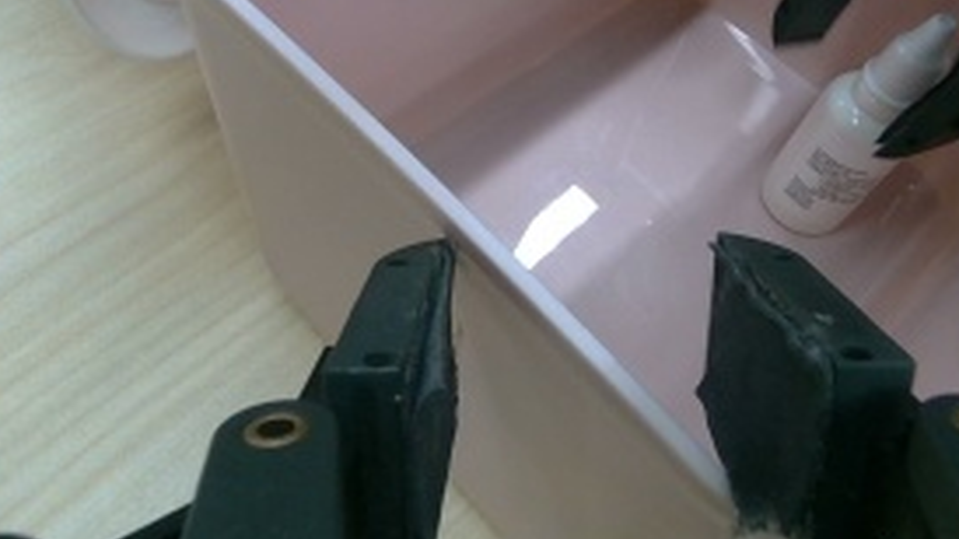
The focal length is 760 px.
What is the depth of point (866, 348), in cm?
7.2
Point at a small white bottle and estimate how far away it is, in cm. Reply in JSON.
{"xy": [827, 169], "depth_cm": 23.8}
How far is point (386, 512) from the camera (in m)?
0.072
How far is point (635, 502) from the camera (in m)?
0.104
